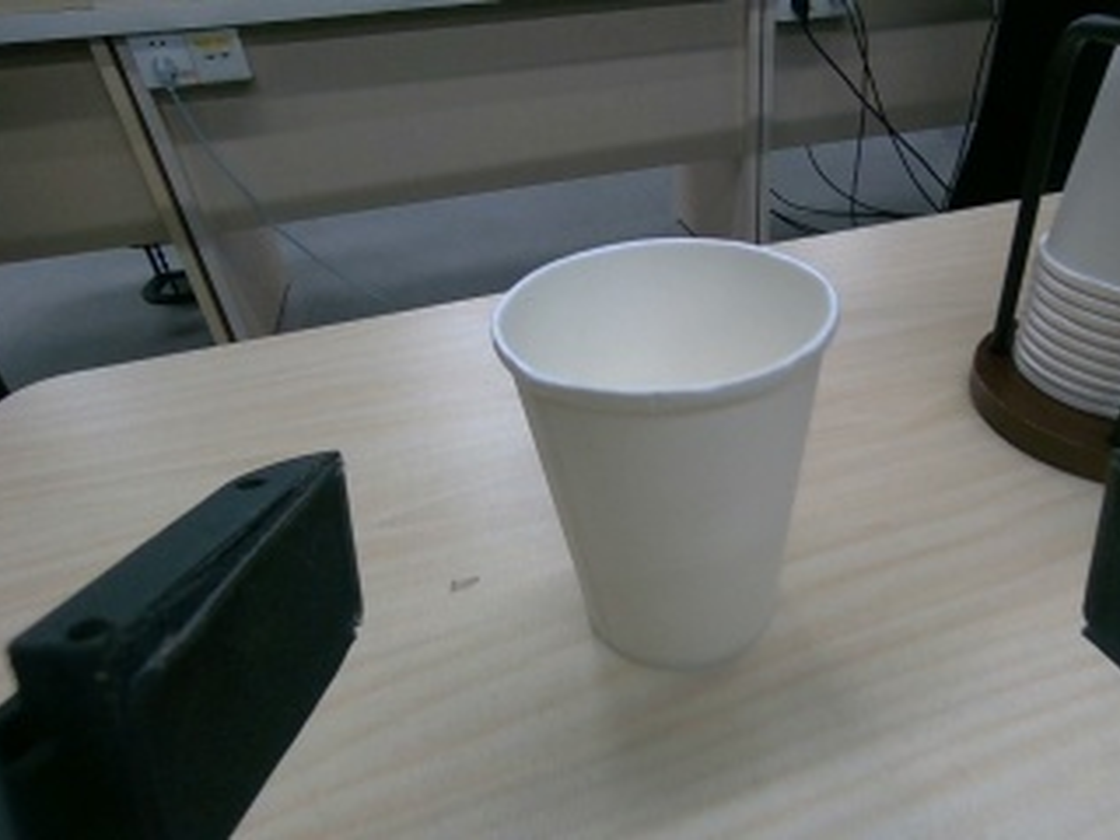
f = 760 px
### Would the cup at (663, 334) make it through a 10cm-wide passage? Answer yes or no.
yes

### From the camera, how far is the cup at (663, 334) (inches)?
Close to 8.0in.

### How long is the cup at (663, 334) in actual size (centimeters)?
10.3cm end to end.

